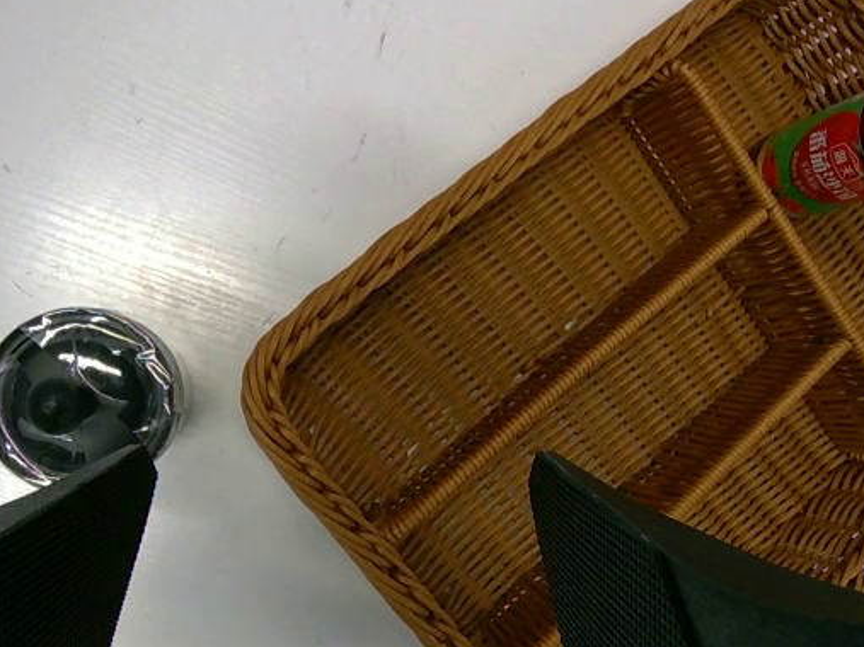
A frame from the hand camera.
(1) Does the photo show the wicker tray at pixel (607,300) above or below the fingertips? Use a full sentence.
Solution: In the photo, the wicker tray at pixel (607,300) is above the fingertips.
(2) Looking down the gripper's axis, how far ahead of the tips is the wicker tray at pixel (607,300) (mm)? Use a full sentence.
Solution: The along-axis distance from the fingertips to the wicker tray works out to 186 millimeters.
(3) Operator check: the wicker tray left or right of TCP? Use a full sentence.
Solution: The lateral correction needed for the wicker tray is to the right.
